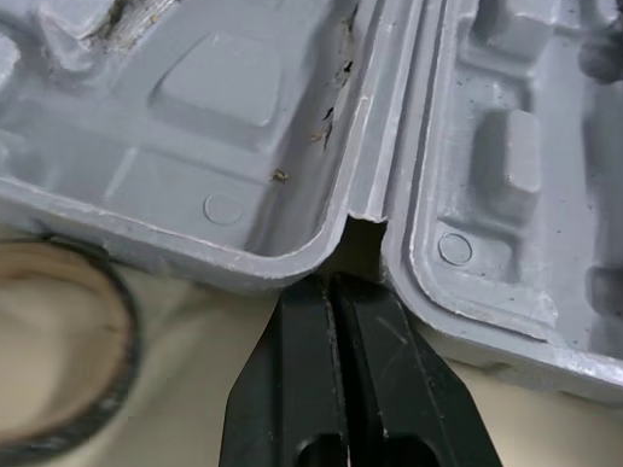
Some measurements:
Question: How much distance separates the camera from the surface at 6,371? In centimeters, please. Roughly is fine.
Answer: 8 cm

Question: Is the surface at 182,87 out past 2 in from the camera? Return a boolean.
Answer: true

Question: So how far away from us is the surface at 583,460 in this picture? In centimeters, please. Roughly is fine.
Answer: 9 cm

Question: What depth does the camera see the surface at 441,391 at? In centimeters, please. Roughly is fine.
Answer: 6 cm

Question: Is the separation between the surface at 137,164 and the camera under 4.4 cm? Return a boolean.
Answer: false

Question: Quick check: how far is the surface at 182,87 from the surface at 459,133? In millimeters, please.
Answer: 68 mm

